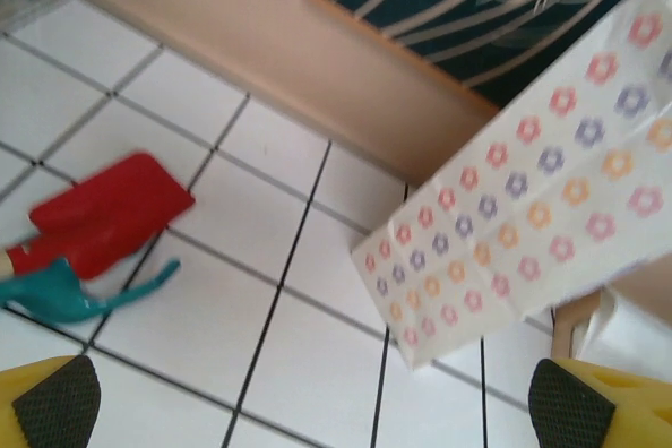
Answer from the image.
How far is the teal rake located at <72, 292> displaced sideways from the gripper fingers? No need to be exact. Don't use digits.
Left by fifteen centimetres

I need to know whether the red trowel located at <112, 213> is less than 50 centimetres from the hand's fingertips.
Yes

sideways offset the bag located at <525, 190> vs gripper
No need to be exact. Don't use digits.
Right by thirteen centimetres

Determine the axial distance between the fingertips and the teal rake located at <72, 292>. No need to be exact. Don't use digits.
Fifteen centimetres

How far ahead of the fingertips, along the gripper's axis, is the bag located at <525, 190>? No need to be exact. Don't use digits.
Eighteen centimetres

